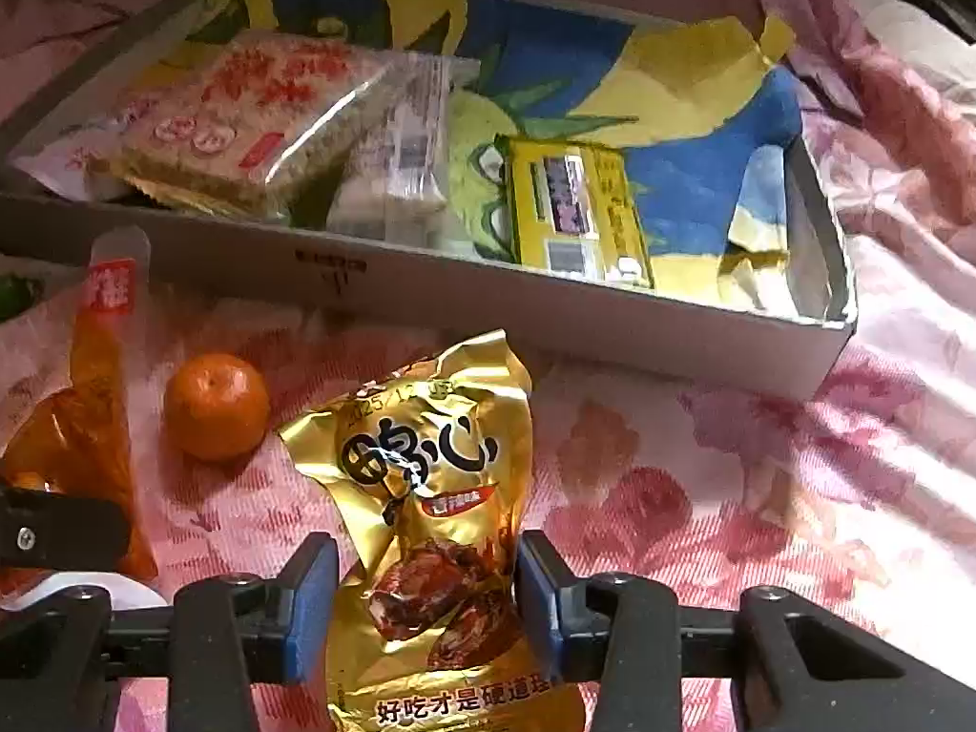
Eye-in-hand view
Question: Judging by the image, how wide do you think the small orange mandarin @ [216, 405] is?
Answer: Around 3.3cm.

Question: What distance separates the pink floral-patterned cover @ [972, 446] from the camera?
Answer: Around 22.6cm.

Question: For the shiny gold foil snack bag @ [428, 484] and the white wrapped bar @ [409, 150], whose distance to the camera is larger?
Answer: The white wrapped bar.

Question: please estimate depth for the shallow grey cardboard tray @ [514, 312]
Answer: Around 22.1cm.

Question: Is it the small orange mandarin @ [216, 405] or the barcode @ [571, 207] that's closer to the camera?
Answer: The small orange mandarin.

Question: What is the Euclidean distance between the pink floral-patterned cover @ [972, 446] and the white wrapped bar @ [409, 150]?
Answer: Around 25.4cm.

